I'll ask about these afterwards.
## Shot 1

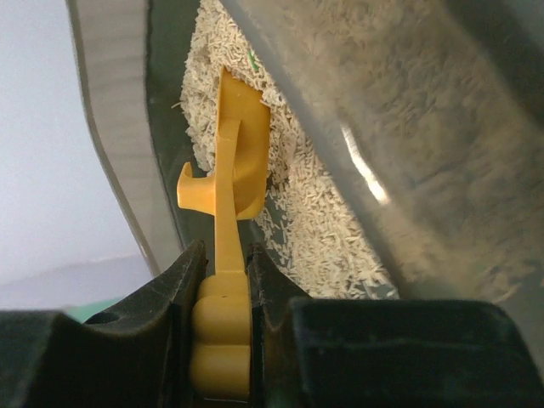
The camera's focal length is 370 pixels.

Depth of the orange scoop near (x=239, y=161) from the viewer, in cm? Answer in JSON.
{"answer_cm": 19}

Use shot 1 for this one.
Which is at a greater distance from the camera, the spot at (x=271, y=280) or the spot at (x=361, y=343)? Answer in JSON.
{"answer": "spot at (x=271, y=280)"}

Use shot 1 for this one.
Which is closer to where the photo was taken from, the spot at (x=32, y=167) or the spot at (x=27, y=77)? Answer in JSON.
{"answer": "spot at (x=27, y=77)"}

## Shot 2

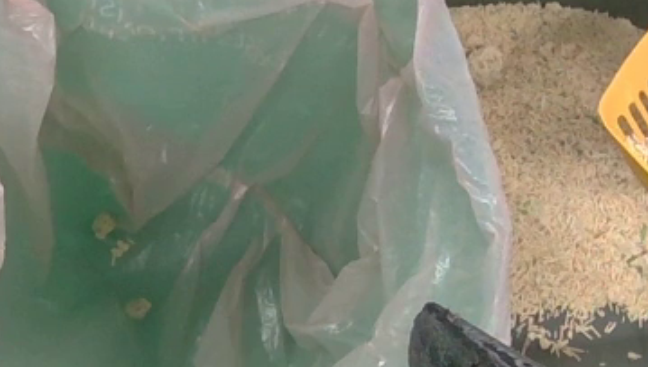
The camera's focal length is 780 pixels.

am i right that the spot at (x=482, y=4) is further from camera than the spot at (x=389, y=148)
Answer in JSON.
{"answer": true}

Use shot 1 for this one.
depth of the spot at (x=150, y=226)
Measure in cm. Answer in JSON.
{"answer_cm": 26}

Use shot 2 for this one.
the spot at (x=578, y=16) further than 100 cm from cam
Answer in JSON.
{"answer": false}

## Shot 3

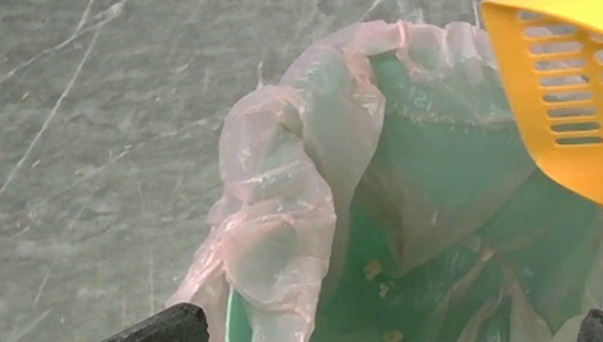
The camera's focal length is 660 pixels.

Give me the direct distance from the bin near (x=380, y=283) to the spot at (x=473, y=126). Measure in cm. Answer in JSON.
{"answer_cm": 19}

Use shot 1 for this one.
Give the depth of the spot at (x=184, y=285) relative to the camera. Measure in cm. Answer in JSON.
{"answer_cm": 10}

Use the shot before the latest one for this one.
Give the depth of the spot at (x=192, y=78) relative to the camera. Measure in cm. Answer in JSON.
{"answer_cm": 35}

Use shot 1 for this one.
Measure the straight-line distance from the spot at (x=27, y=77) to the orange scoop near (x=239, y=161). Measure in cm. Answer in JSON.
{"answer_cm": 44}

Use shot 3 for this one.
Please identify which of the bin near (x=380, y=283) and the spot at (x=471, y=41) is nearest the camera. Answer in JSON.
{"answer": "spot at (x=471, y=41)"}

